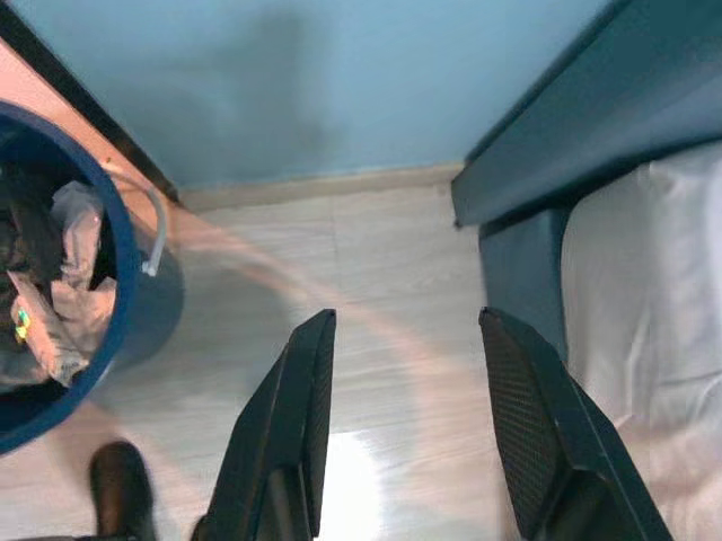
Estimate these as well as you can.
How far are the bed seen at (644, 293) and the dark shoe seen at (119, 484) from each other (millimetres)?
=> About 648 millimetres
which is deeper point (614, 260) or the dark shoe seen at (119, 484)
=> The dark shoe seen at (119, 484)
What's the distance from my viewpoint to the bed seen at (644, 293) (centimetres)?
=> About 37.2 centimetres
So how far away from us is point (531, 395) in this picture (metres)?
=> About 0.079 metres
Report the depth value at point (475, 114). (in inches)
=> About 19.3 inches
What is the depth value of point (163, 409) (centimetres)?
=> About 63.9 centimetres
